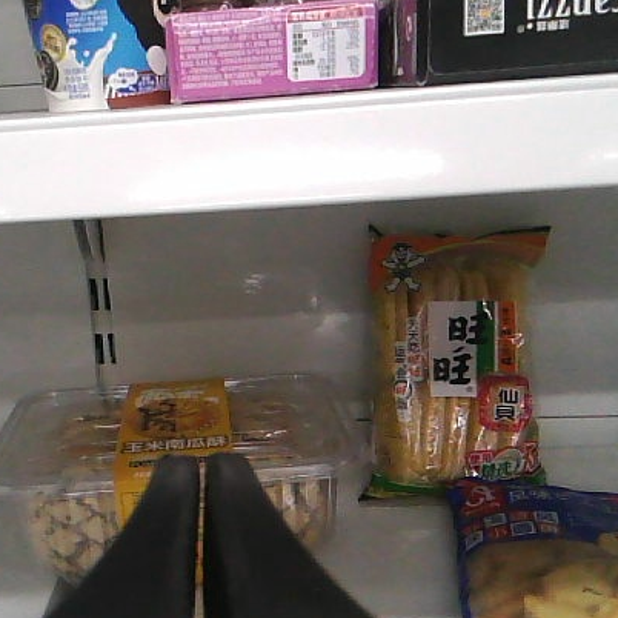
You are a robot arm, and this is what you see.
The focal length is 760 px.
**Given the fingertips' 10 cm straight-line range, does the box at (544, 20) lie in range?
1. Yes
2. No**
2

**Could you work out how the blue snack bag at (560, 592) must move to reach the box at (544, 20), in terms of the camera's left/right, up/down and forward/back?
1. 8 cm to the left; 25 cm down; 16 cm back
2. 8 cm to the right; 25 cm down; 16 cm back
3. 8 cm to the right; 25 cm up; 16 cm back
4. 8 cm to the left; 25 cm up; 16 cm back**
4

